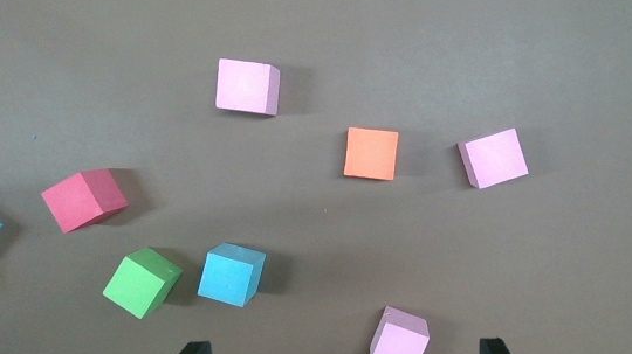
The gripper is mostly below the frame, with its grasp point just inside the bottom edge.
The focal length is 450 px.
**Give the lateral move that would center the gripper on the blue block at <232, 269>. Round it.**
Left by 17 centimeters.

**Sideways and up-down adjustment to point the claw at the orange block at <370, 148>? Round it.**
Right by 1 centimeter, up by 5 centimeters.

**Do we move right or left to line up with the pink block at <402, 337>?**
Right.

**How far should I advance the hand so its fingertips are level with the orange block at <370, 148>? Round it.**
Around 40 centimeters.

**How far is the pink block at <402, 337> in front of your fingers, counting only the direction they point? Round it.**
Around 39 centimeters.

**How far should the end effector advance along its axis to be level with the blue block at <232, 269>? Round it.**
Around 40 centimeters.

